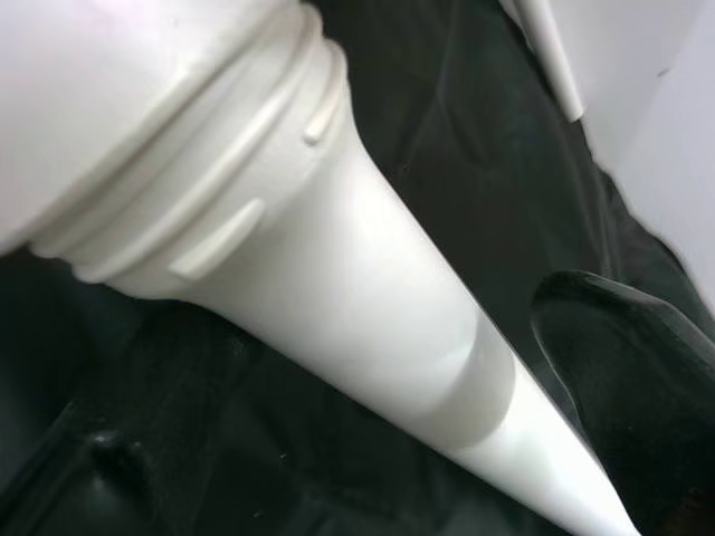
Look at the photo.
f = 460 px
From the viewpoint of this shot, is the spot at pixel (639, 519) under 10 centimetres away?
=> Yes.
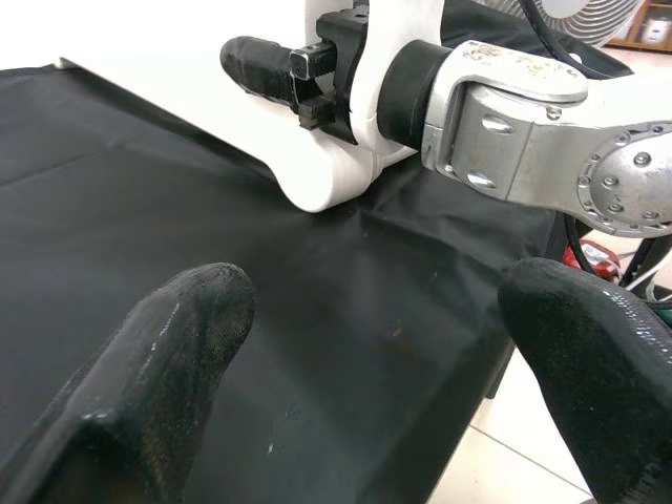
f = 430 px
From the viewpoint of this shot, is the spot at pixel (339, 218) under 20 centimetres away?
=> No.
